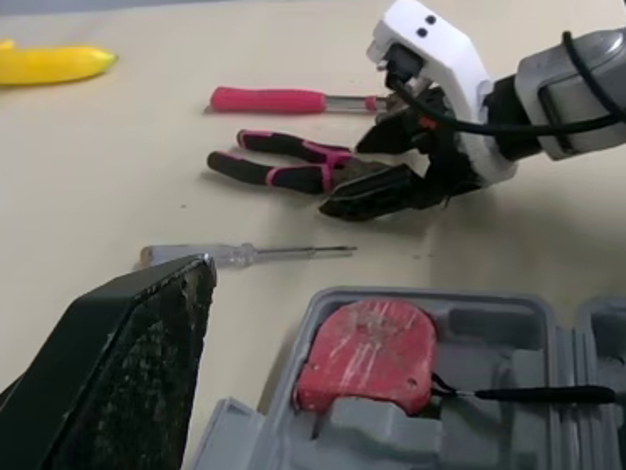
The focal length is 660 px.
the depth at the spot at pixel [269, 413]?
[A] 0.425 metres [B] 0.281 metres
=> B
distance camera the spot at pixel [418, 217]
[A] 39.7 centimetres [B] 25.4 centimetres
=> A
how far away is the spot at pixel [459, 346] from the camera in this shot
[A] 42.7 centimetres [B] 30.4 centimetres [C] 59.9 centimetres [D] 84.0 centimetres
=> B
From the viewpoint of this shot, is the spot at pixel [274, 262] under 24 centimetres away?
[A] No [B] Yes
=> A
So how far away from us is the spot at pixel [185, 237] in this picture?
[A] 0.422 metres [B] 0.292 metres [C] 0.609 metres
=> A
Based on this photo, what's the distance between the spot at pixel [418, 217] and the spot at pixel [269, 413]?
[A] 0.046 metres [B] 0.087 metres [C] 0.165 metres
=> C
